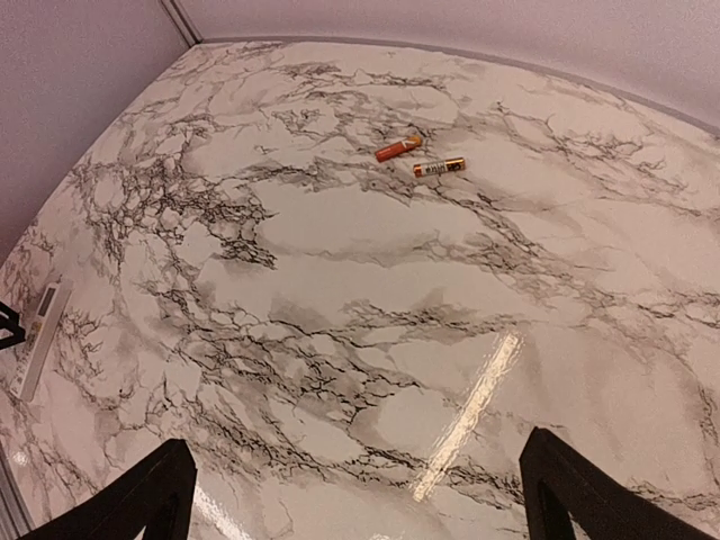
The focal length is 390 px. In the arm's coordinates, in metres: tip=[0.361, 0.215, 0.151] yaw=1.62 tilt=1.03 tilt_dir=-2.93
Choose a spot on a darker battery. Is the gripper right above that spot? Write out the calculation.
Darker battery: pixel (438, 168)
Spot straight below the gripper: (418, 469)
Gap right in the picture ≈ 0.039 m
Gap up in the picture ≈ 0.226 m
Picture right, in the arm's axes = (cos(yaw), sin(yaw)) = (cos(1.62), sin(1.62)) = (-0.049, 0.999)
Picture up, in the arm's axes = (-sin(yaw), cos(yaw)) = (-0.999, -0.049)
Move = gap right * picture right + gap up * picture up = 0.039 * (-0.049, 0.999) + 0.226 * (-0.999, -0.049) = (-0.228, 0.028) m
Target = tip + move = (0.361, 0.215) + (-0.228, 0.028) = (0.133, 0.243) m
Distance to move = sqrt((-0.228)^2 + 0.028^2) = 0.230 m
Lined up (within 0.02 m)? 0.230 >= 0.02, so no
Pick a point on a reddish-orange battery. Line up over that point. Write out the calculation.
Reddish-orange battery: pixel (396, 147)
Spot straight below the gripper: (418, 469)
Gap right in the picture ≈ 0.007 m (as if seen from straight overhead; perspective puts the point's pixel left of the landing spot)
Gap up in the picture ≈ 0.259 m
Picture right, in the arm's axes = (cos(yaw), sin(yaw)) = (cos(1.62), sin(1.62)) = (-0.049, 0.999)
Picture up, in the arm's axes = (-sin(yaw), cos(yaw)) = (-0.999, -0.049)
Move = gap right * picture right + gap up * picture up = 0.007 * (-0.049, 0.999) + 0.259 * (-0.999, -0.049) = (-0.259, -0.006) m
Target = tip + move = (0.361, 0.215) + (-0.259, -0.006) = (0.102, 0.209) m
Distance to move = sqrt((-0.259)^2 + (-0.006)^2) = 0.259 m
Already lined up (within 0.02 m)? 0.259 >= 0.02, so no
